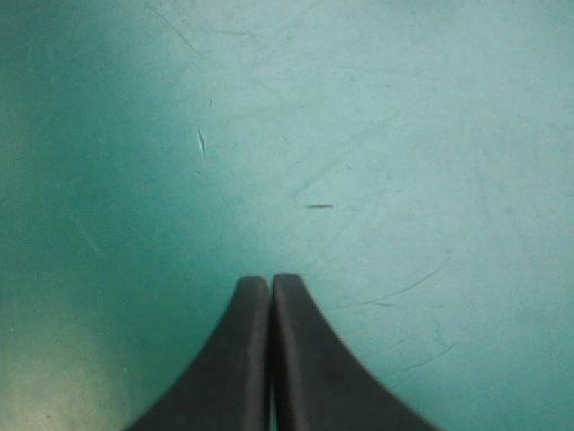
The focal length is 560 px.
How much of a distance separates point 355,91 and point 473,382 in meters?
0.11

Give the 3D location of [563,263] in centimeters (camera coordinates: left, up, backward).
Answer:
(-9.7, -1.6, -20.7)

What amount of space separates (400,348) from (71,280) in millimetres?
119

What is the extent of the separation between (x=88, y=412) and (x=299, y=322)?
0.432 ft

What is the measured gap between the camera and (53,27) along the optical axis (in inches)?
8.44

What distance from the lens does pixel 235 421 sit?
70mm

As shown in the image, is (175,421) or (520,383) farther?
(520,383)

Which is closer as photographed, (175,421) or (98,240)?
(175,421)

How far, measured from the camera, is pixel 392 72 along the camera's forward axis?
214mm

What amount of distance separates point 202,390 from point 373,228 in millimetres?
138

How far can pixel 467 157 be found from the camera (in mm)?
211

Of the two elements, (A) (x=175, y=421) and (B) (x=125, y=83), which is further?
(B) (x=125, y=83)

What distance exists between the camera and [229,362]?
85mm

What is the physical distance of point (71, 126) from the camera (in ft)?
0.69

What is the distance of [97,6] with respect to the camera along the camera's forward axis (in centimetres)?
21.6

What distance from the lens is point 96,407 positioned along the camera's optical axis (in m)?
0.20

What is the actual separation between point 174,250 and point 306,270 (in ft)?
0.16

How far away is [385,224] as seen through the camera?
0.679 feet

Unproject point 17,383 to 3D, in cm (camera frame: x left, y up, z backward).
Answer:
(9.3, -5.8, -19.7)

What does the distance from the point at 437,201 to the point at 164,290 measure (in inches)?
4.09

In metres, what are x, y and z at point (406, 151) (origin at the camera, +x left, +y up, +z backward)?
(-0.044, 0.024, -0.210)
